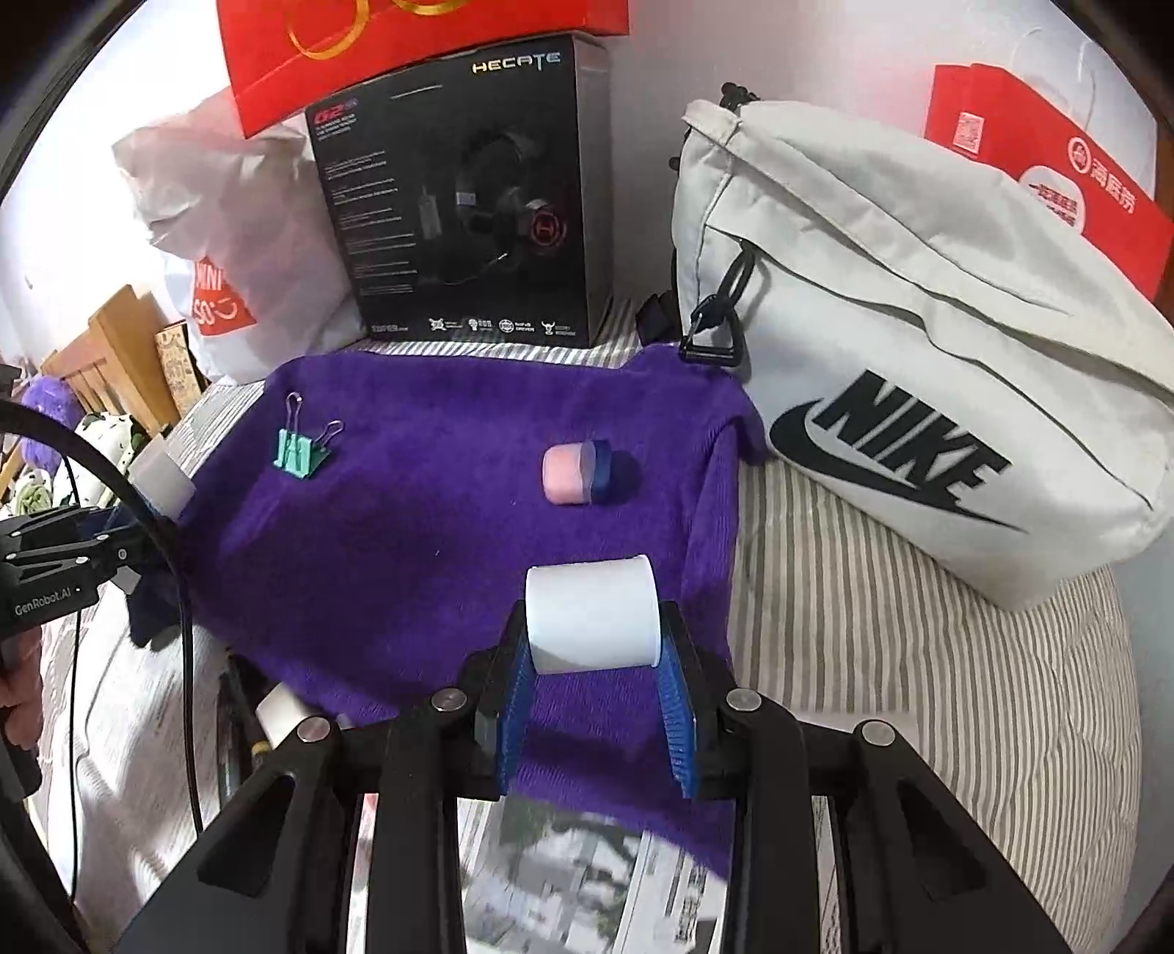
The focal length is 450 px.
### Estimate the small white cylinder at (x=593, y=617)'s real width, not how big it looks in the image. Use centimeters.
3.1 cm

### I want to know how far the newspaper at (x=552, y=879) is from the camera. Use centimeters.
12.6 cm

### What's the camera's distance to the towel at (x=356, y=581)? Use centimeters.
20.5 cm

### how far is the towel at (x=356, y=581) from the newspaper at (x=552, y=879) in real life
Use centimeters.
16.7 cm

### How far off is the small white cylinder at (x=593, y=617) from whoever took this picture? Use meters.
0.104 m

